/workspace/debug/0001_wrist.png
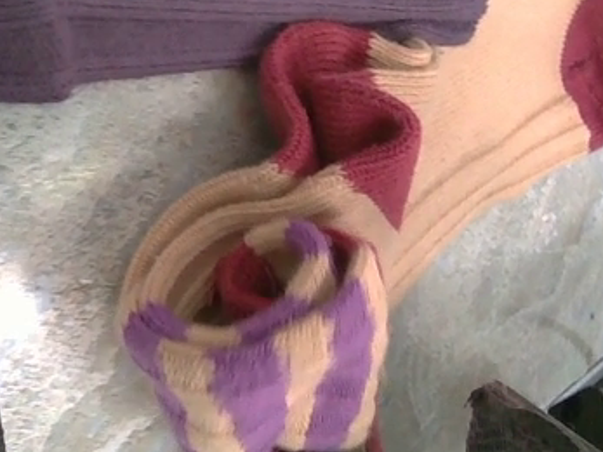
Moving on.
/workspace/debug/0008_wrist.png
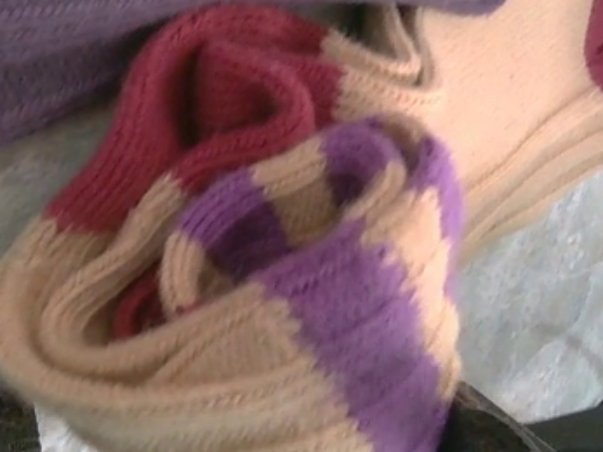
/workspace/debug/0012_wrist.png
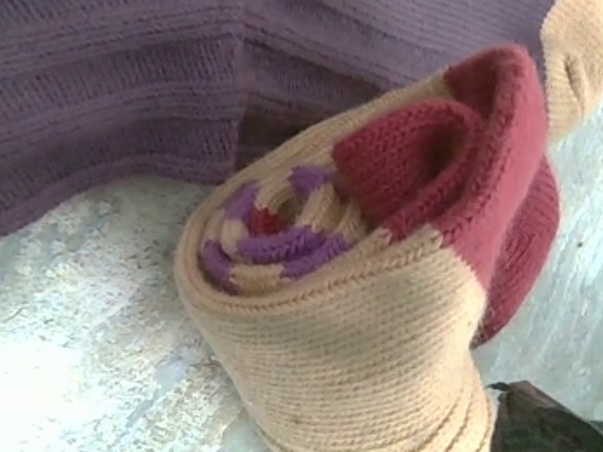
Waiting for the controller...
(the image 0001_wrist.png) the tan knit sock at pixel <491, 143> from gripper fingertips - 148 millimetres
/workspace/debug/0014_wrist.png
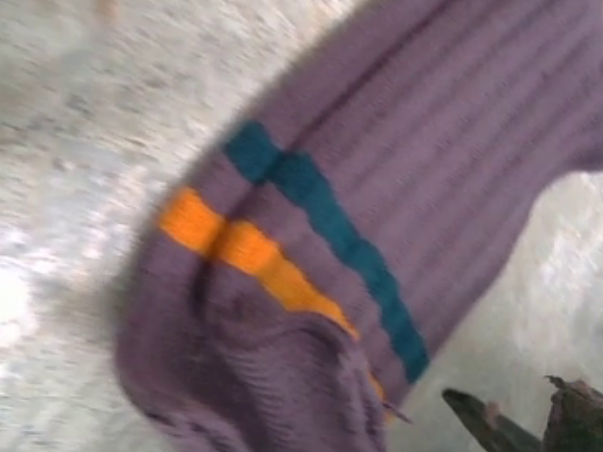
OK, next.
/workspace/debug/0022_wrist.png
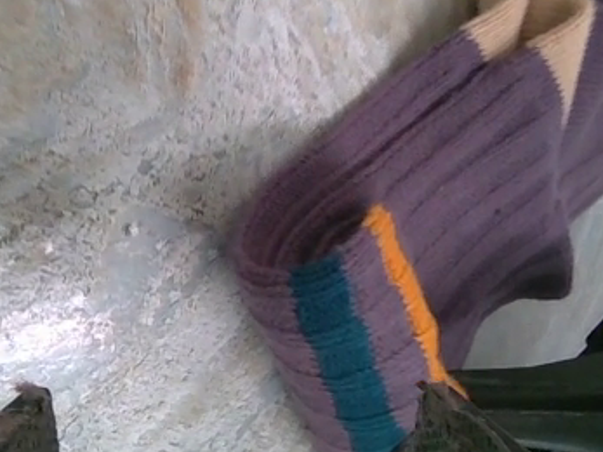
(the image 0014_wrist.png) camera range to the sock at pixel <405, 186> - 167 millimetres
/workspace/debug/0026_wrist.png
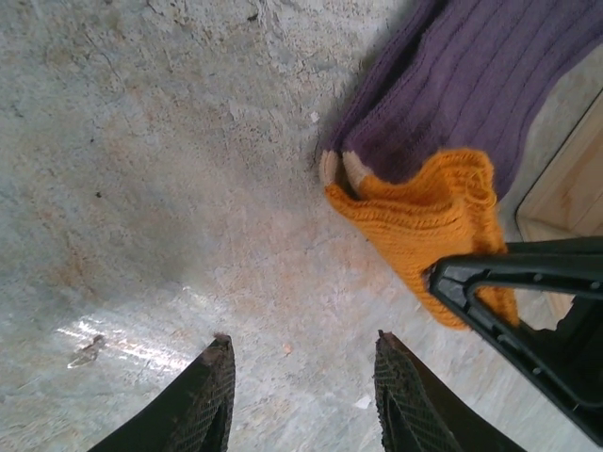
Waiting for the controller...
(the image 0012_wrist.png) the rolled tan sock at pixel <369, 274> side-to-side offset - 20 millimetres right
